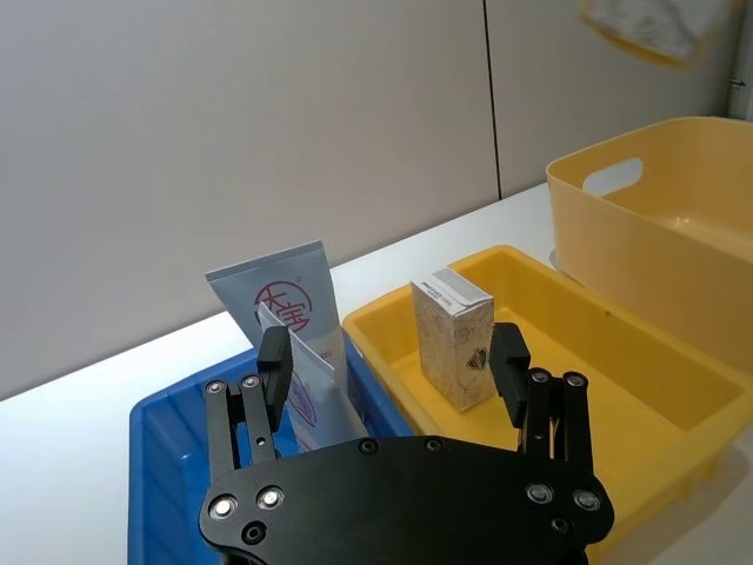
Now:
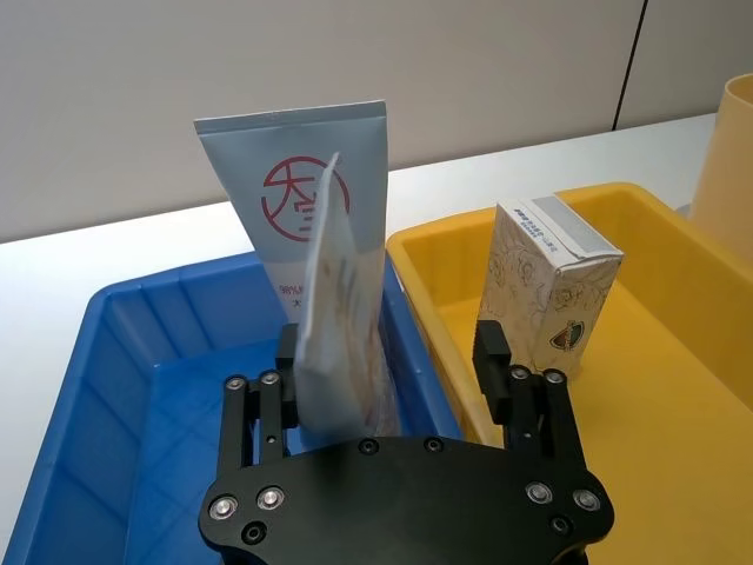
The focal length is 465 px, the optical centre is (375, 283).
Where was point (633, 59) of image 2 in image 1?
[497, 148]
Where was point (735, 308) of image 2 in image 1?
[585, 316]
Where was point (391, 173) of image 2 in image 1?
[335, 269]
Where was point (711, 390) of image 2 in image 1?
[589, 376]
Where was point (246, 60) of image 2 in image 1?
[208, 209]
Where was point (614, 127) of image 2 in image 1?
[500, 197]
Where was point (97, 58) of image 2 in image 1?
[94, 231]
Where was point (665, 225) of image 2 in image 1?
[531, 270]
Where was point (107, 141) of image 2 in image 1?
[105, 291]
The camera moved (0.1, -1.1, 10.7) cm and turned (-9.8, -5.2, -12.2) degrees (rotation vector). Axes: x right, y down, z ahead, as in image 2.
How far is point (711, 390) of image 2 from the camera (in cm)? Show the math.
Match in image 1: (589, 376)
Lens distortion: small
Corrected for the turn = (589, 376) rotated by (9.8, 5.2, 12.2) degrees = (618, 346)
Parallax in x = 618 − 711 = -93 px
Pixels from centre = 618 − 375 = 243 px
Depth = (focal length × move right − pixels from centre × move ahead) ÷ parallax = (465 × 0.1 − 243 × 10.7) ÷ (-93) = (46.5 − 2600.1) ÷ (-93) = -2553.6 ÷ (-93) = 27.5 cm
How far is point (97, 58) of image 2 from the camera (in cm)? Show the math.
Match in image 1: (94, 231)
Lens distortion: small
Corrected for the turn = (94, 231) rotated by (9.8, 5.2, 12.2) degrees = (163, 99)
Parallax in x = 163 − 97 = 66 px
Pixels from centre = 163 − 375 = -212 px
Depth = (focal length × move right − pixels from centre × move ahead) ÷ parallax = (465 × 0.1 − (-212) × 10.7) ÷ 66 = (46.5 − (-2268.4)) ÷ 66 = 2314.9 ÷ 66 = 35.1 cm
